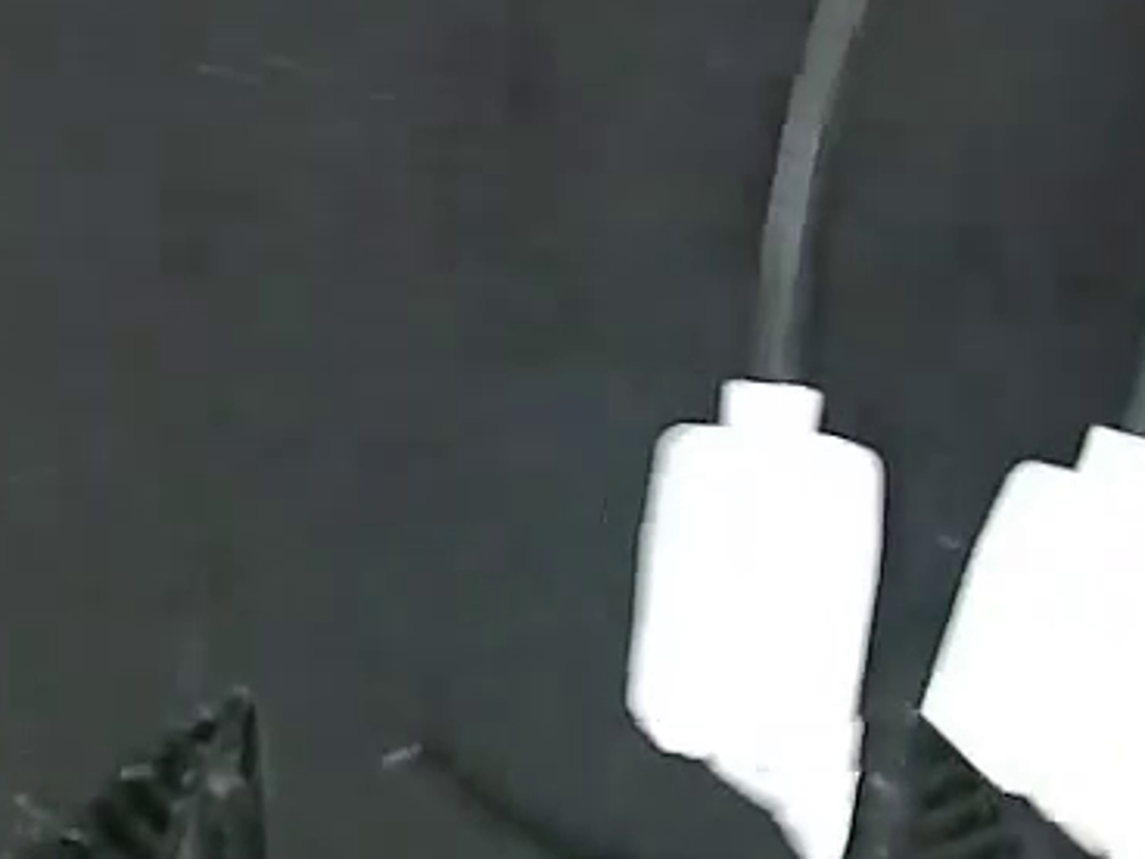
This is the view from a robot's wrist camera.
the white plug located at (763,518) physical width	3.5 cm
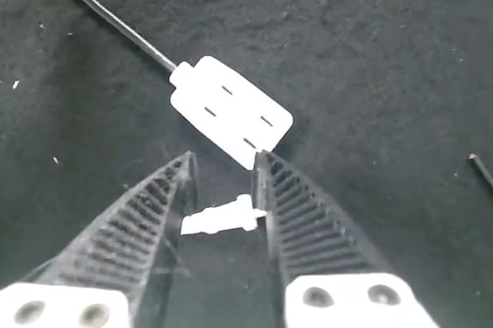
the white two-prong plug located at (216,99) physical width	3.0 cm
